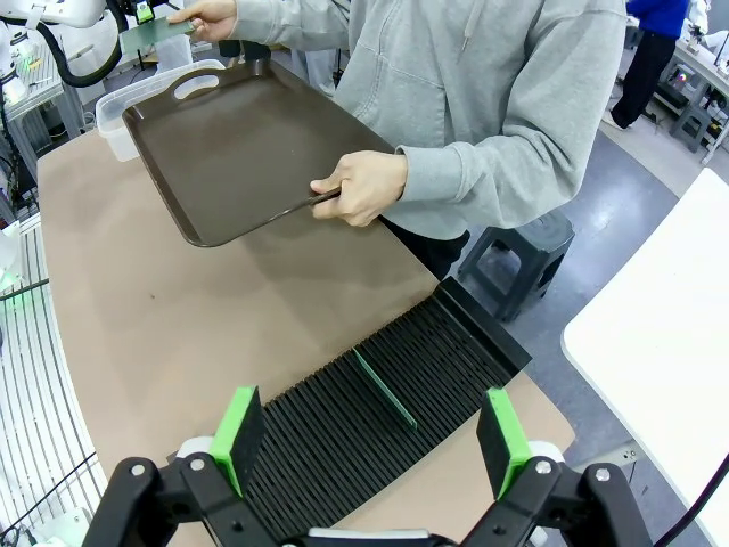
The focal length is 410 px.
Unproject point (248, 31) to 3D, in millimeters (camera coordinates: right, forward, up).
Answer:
(-195, 582, 427)

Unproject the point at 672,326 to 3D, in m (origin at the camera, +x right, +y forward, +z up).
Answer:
(0.616, 0.646, -0.087)

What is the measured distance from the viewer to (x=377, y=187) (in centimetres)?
47.1

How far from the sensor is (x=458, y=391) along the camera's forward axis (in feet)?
1.76

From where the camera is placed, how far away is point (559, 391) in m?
1.45

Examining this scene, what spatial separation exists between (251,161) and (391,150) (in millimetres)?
202

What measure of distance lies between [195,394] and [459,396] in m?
0.37

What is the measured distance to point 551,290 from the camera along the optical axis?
5.678ft

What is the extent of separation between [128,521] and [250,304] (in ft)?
1.82

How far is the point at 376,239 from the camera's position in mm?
700

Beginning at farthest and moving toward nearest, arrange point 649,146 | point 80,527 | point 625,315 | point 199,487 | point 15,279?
point 649,146 > point 15,279 > point 625,315 > point 80,527 > point 199,487

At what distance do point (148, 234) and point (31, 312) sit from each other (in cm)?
38.6

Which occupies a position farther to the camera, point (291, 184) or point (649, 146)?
point (649, 146)

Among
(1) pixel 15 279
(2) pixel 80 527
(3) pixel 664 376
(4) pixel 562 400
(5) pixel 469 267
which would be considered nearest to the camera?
(2) pixel 80 527

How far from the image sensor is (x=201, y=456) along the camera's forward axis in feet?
0.31

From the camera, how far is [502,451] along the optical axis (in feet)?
0.34

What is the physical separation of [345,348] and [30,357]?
0.68m

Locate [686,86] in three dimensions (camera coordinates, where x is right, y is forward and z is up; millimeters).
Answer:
(3764, 3259, 2297)

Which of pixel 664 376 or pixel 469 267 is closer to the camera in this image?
pixel 664 376

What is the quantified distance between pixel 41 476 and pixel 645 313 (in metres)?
1.19

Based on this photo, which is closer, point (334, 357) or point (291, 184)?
point (291, 184)

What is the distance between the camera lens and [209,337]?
574mm

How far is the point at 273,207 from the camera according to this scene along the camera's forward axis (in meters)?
0.49
